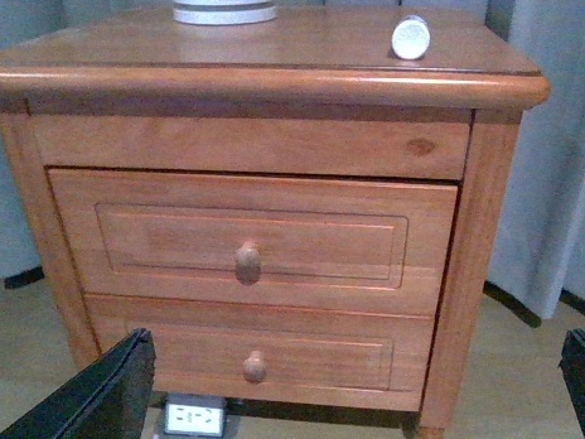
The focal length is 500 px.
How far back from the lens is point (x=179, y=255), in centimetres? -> 51.1 cm
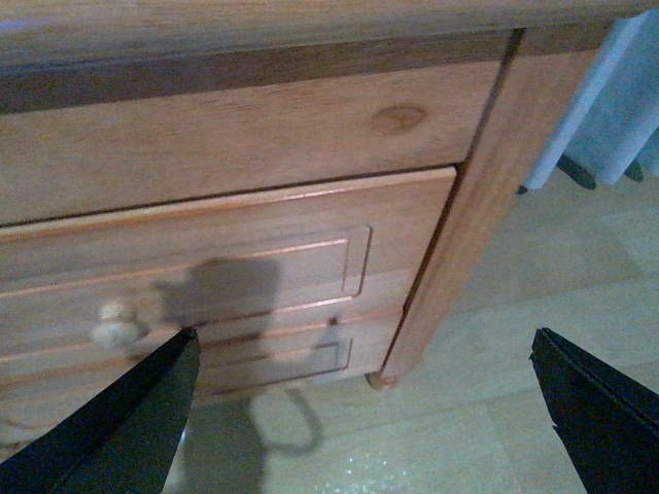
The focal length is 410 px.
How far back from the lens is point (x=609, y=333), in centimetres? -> 59.2 cm
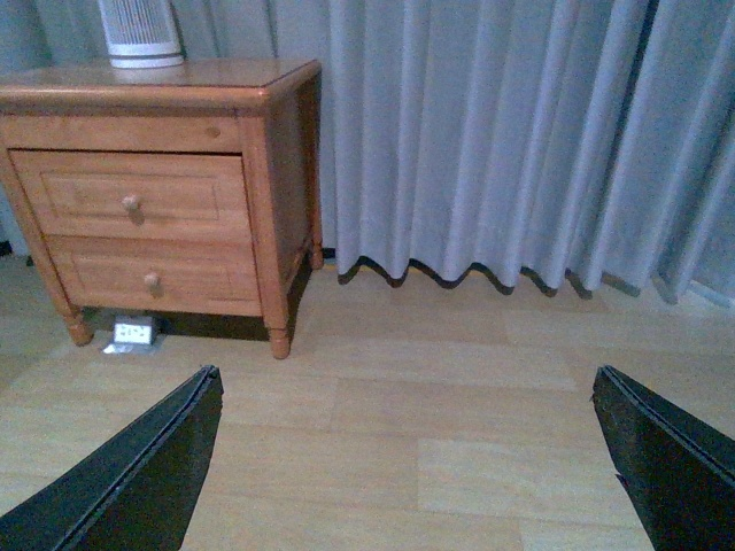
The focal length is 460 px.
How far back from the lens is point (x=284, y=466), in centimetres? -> 70.0 cm
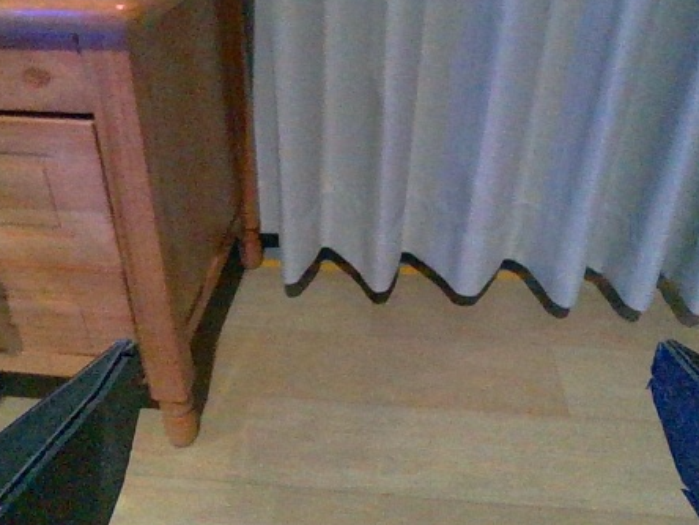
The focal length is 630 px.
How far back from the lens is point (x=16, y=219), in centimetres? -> 53.5 cm
